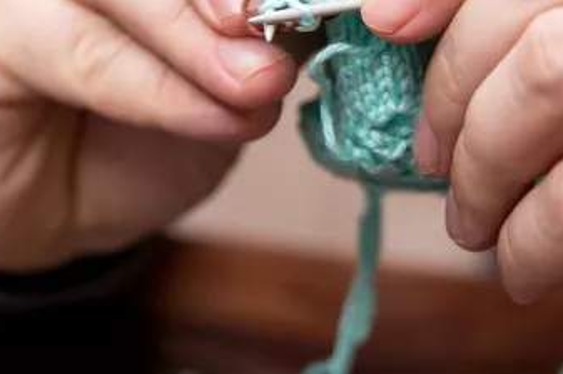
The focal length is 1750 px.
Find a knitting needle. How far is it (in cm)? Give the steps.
Position in the image: (309, 10)
Edges: (251, 22), (360, 4)
Span in the image = √((360 − 251)² + (22 − 4)²) = 110 px
Actual span ≈ 2.2 cm
Distance from the camera = focal length × actual span / span in the image = 1750 × 2.2 / 110 = 35.0 cm
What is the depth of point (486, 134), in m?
0.340
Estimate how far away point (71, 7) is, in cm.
41.3
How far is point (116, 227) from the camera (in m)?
0.478
